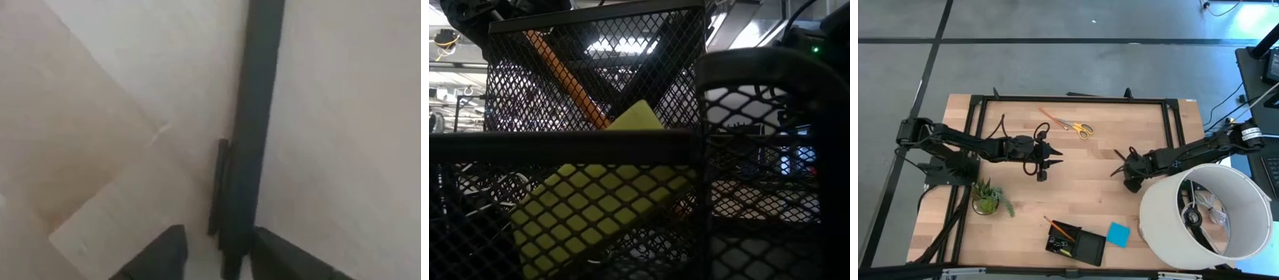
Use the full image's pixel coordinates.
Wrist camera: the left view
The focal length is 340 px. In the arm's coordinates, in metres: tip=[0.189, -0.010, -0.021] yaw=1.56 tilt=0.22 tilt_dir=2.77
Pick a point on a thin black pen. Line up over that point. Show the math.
Thin black pen: pixel (247, 134)
Spot straight below the gripper: (226, 244)
Error right in the image ≈ 0.005 m
Error up in the image ≈ 0.035 m
Image right, in the arm's axes = (cos(yaw), sin(yaw)) = (cos(1.56), sin(1.56)) = (0.011, 1.000)
Image up, in the arm's axes = (-sin(yaw), cos(yaw)) = (-1.000, 0.011)
Move = error right × image right + error up × image up = 0.005 × (0.011, 1.000) + 0.035 × (-1.000, 0.011) = (-0.035, 0.005) m
Target = tip + move = (0.189, -0.010) + (-0.035, 0.005) = (0.154, -0.005) m
Length of the move = √((-0.035)² + 0.005²) = 0.035 m
Lined up already (within 0.02 m)? 0.035 ≥ 0.02, so no
